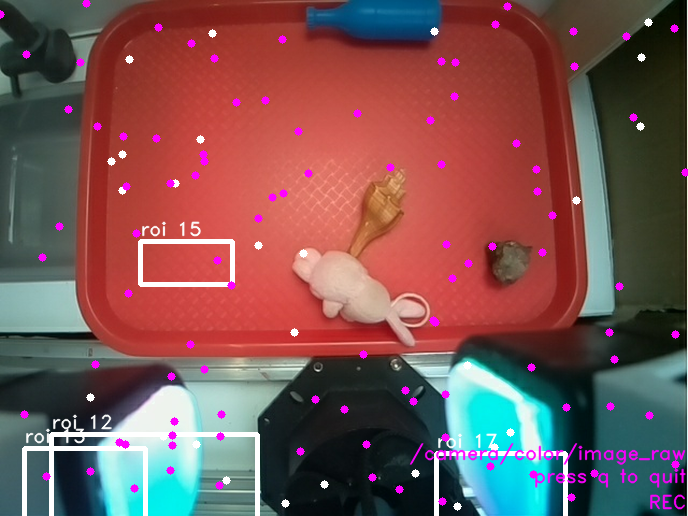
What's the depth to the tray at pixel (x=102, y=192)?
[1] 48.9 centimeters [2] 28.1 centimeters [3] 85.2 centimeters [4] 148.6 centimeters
2
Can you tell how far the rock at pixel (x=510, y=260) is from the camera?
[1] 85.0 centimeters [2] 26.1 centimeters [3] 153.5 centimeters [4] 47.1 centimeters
2
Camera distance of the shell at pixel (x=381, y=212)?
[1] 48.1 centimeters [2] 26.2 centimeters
2
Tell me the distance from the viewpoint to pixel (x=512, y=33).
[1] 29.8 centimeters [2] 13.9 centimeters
1
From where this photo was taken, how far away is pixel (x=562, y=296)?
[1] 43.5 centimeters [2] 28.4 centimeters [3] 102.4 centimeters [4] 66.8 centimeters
2
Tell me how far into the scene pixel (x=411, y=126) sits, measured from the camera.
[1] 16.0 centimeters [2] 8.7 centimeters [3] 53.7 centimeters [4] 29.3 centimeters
4
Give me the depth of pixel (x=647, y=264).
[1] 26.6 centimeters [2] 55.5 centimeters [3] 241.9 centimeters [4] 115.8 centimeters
1
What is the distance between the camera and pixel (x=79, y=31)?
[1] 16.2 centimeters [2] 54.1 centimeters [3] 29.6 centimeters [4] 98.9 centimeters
3
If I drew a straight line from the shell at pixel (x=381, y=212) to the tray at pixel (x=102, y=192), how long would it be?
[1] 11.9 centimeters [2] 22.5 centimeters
2
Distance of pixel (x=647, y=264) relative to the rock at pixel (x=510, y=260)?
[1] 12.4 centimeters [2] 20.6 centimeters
1
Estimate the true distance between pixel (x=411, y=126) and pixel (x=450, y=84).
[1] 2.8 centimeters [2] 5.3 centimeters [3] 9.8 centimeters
2
